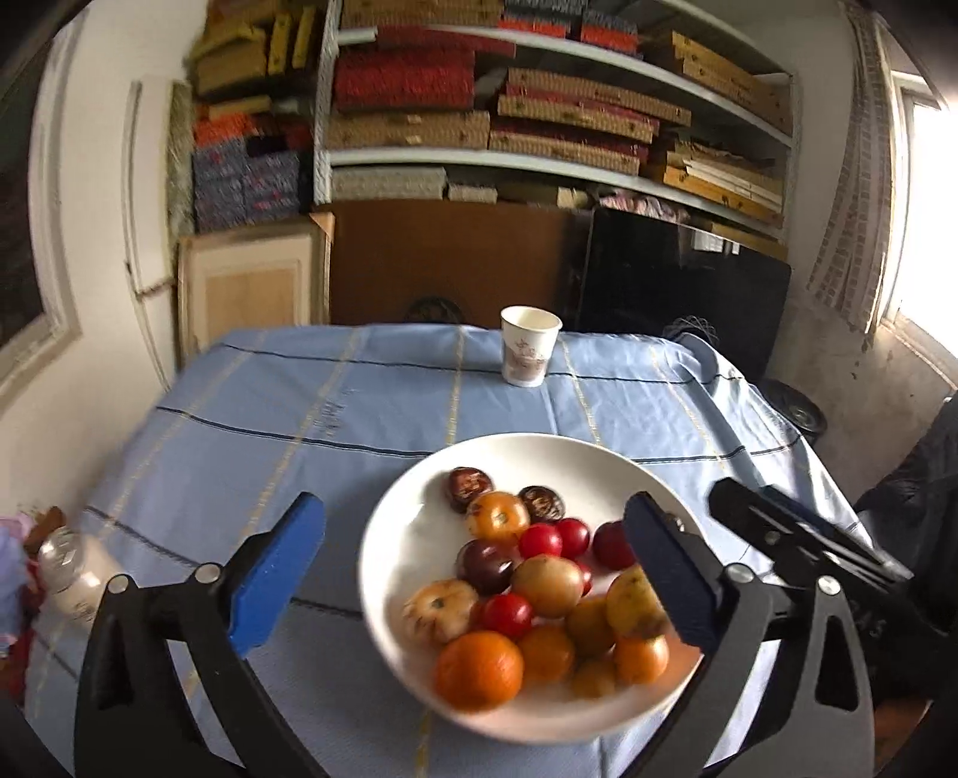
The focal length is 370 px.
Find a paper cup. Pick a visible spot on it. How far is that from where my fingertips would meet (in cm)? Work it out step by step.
Where the fingertips would meet: pixel (473, 490), depth ≈ 13.1 cm
Paper cup: pixel (529, 346), depth ≈ 42.9 cm
Ahead = object depth − fingertip depth = 42.9 − 13.1 = 29.8 cm
Right of the fingertips ≈ 6.6 cm
Down from the fingertips ≈ -9.1 cm
Straight-line distance = √(ahead² + right² + down²) = √(29.8² + 6.6² + (-9.1)²) = 31.8 cm
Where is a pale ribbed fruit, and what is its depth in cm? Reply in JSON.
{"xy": [440, 611], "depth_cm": 18.3}
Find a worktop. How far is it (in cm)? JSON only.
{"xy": [300, 407], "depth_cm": 39.1}
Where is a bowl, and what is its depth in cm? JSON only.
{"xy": [414, 508], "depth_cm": 26.9}
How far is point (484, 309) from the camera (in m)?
1.270
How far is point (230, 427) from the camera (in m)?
0.343
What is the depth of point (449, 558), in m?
0.252
